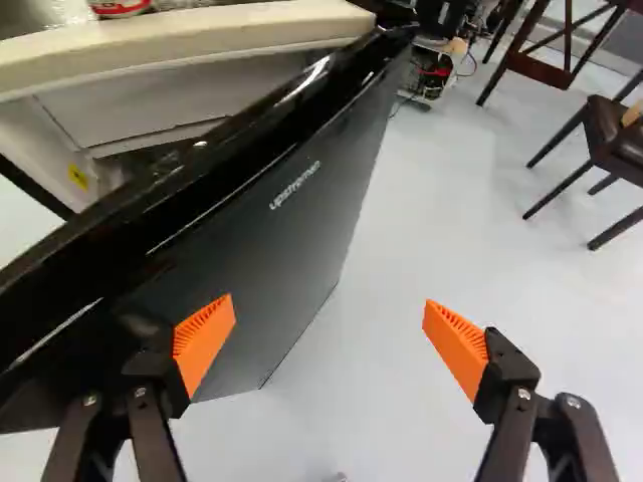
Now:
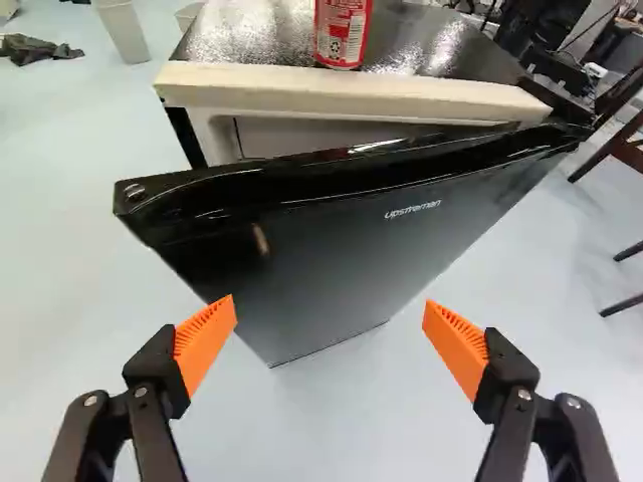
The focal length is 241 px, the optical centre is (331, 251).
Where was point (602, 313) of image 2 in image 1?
[524, 217]
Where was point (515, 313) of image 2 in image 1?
[450, 238]
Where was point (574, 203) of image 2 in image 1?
[485, 125]
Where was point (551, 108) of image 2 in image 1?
[373, 15]
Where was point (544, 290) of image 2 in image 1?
[470, 210]
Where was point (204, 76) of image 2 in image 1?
out of view
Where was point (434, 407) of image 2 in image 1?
[396, 341]
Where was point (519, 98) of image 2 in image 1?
[339, 10]
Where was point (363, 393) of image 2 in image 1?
[330, 351]
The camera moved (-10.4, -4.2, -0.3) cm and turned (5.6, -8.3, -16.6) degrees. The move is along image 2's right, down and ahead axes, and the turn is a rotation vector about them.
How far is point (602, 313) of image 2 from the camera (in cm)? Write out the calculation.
Match in image 1: (524, 217)
Lens distortion: too large to triangulate
Estimated depth ≈ 105.6 cm
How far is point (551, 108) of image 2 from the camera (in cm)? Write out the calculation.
Match in image 1: (373, 15)
Lens distortion: too large to triangulate
Estimated depth ≈ 27.9 cm
